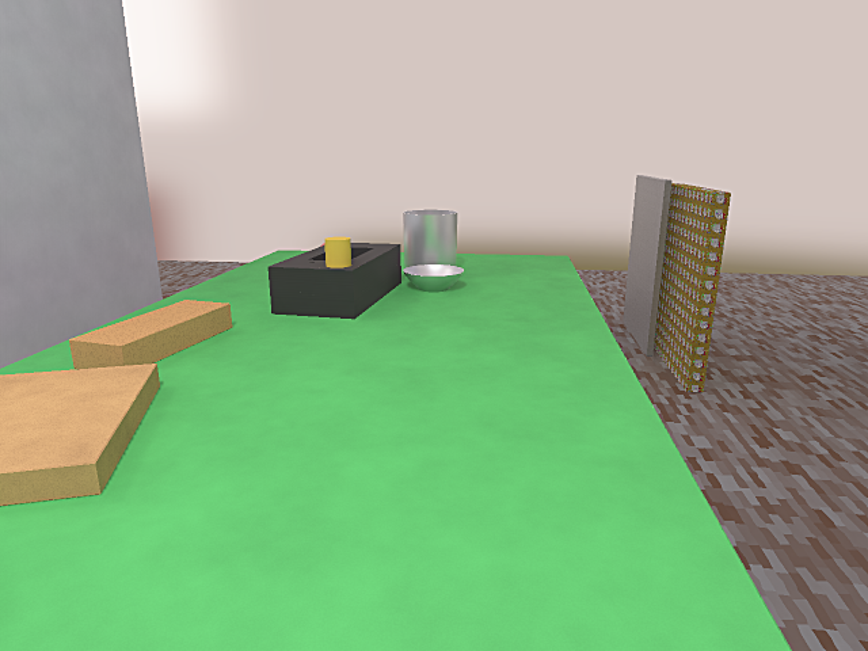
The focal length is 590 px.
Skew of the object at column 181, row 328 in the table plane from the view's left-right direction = 73°
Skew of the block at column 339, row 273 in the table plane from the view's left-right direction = 77°
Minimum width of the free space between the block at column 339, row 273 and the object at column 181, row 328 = 6.6 centimetres
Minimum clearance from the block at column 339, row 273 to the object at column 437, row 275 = 1.2 centimetres
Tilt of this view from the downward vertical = 74°
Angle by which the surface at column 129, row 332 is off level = 1°
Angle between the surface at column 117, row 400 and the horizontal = 0°
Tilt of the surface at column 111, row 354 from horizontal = 90°
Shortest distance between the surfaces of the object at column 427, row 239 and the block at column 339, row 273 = 3.7 centimetres
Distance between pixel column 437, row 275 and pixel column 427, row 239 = 6.1 centimetres
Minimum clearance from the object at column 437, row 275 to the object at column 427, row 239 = 2.0 centimetres
